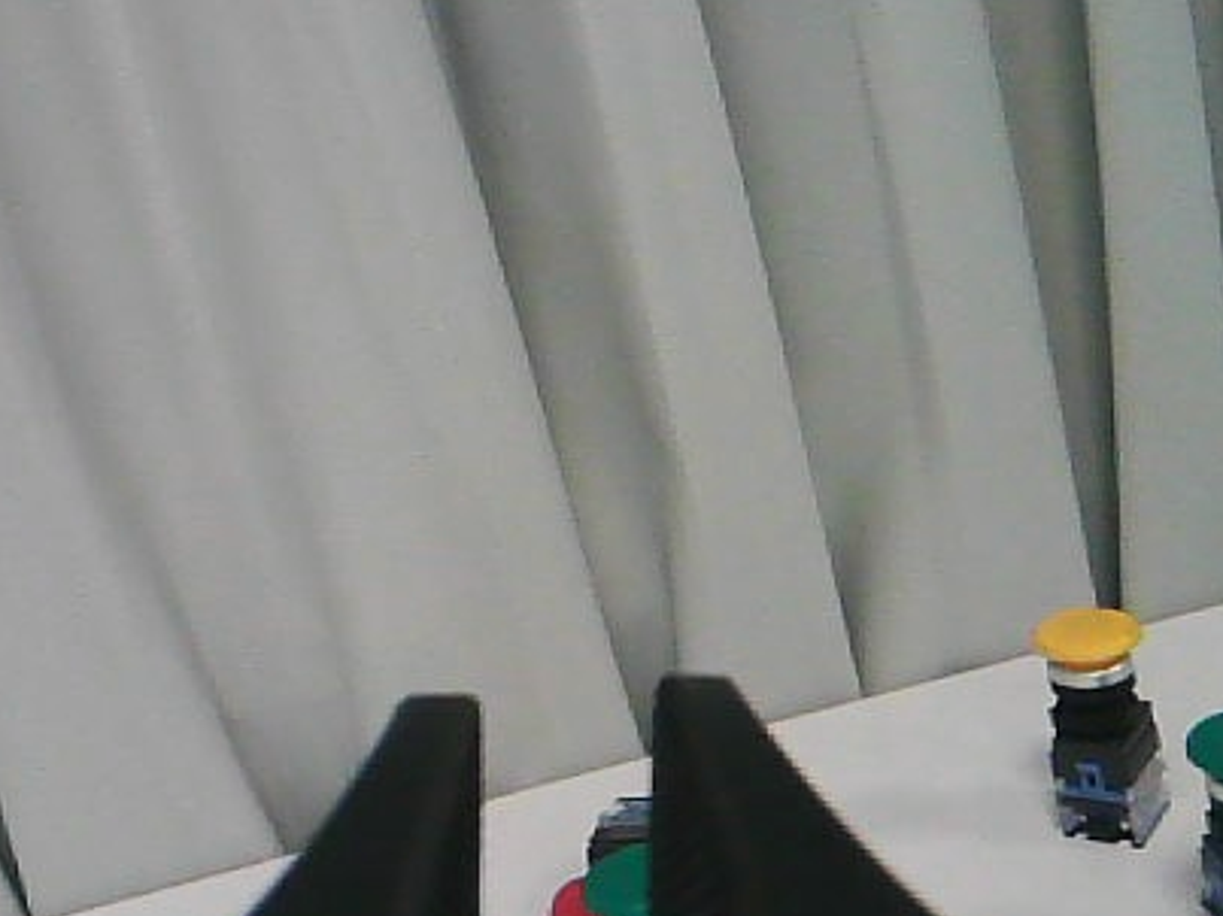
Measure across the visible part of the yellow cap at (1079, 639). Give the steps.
True span ≈ 3.5 cm
Edges: (1036, 639), (1139, 639)
Span in pixels = 1139 - 1036 = 103 px
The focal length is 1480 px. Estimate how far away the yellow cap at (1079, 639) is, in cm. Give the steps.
Depth = focal length · true span / span in pixels = 1480 · 3.5 / 103 = 50.3 cm
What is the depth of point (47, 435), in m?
0.604
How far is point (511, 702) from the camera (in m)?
0.677
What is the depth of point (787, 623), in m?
0.686
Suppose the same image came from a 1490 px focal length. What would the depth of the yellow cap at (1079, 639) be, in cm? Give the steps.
Depth = focal length · true span / span in pixels = 1490 · 3.5 / 103 = 50.6 cm
